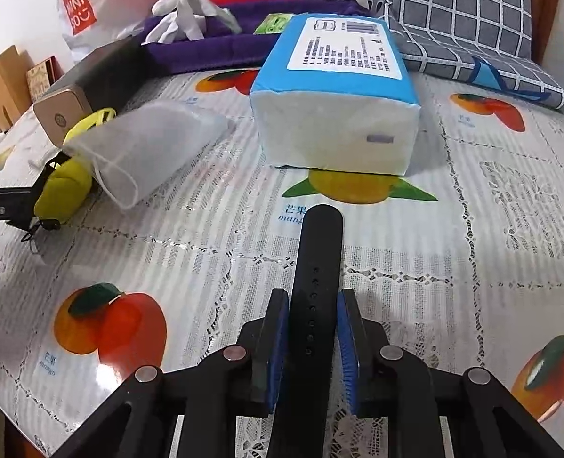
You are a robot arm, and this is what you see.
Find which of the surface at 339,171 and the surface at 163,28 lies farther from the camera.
surface at 163,28
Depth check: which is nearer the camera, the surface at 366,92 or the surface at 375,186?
surface at 366,92
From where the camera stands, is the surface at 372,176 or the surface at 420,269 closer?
surface at 420,269
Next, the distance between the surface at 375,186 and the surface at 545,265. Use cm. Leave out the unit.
12
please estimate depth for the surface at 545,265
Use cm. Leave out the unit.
12
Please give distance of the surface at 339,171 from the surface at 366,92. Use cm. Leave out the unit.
6
